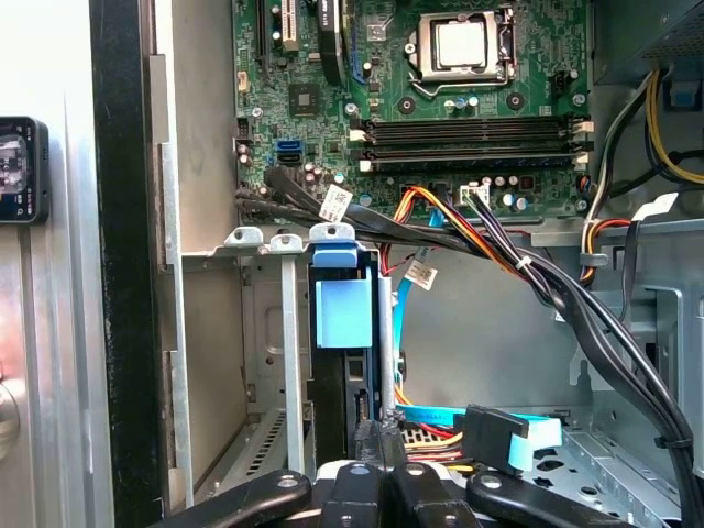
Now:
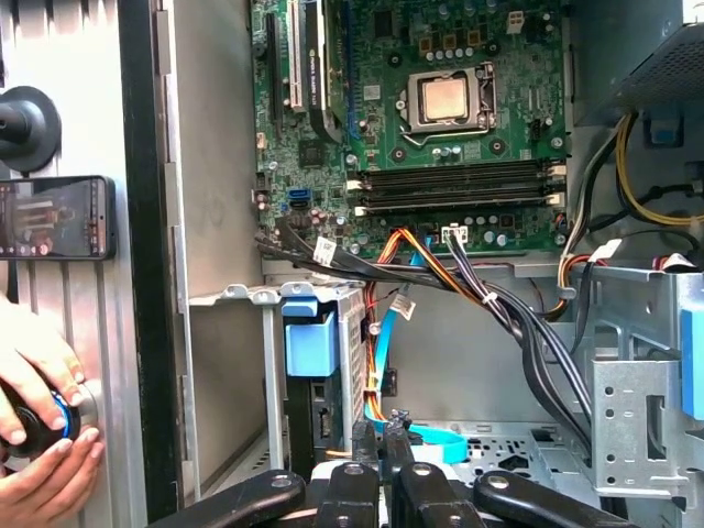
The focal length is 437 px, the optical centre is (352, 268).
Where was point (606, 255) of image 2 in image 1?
[661, 211]
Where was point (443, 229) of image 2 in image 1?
[462, 188]
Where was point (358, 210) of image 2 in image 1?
[363, 164]
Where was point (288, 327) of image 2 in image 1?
[319, 283]
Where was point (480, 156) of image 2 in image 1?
[496, 111]
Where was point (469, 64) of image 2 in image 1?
[486, 7]
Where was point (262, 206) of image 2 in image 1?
[244, 158]
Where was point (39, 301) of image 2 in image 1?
out of view
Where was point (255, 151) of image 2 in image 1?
[235, 94]
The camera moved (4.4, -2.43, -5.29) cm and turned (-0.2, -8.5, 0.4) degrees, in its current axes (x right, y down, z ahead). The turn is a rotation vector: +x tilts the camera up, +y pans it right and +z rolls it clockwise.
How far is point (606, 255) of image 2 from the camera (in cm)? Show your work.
In image 1: (661, 211)
Lens distortion: small
Without the rotation = (661, 211) rotated by (0.2, 8.5, -0.4) degrees = (770, 199)
Disparity in x = 770 - 606 = 164 px
Pixels from centre = 770 - 352 = 418 px
Depth = (focal length * move right - pixels from centre * move ahead) / disparity = (437 * 4.4 - 418 * (-5.29)) / 164 = (1922.8 - (-2211.22)) / 164 = 4134.02 / 164 = 25.2 cm
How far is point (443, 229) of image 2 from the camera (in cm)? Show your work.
In image 1: (462, 188)
Lens distortion: small
Without the rotation = (462, 188) rotated by (0.2, 8.5, -0.4) degrees = (534, 181)
Disparity in x = 534 - 443 = 91 px
Pixels from centre = 534 - 352 = 182 px
Depth = (focal length * move right - pixels from centre * move ahead) / disparity = (437 * 4.4 - 182 * (-5.29)) / 91 = (1922.8 - (-962.78)) / 91 = 2885.58 / 91 = 31.7 cm
